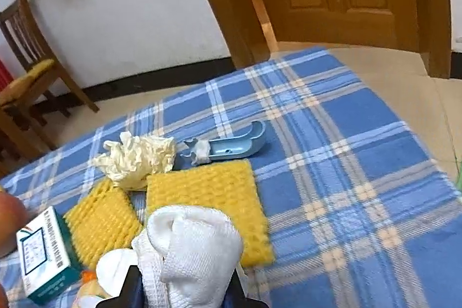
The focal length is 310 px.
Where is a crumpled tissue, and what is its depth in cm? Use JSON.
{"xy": [137, 157], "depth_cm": 24.9}
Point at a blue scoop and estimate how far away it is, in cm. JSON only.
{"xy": [231, 149], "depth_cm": 24.9}
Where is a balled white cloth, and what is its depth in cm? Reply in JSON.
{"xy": [186, 243], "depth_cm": 10.5}
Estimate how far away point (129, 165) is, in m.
0.248
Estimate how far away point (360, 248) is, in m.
0.158
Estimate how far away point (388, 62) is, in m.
1.053
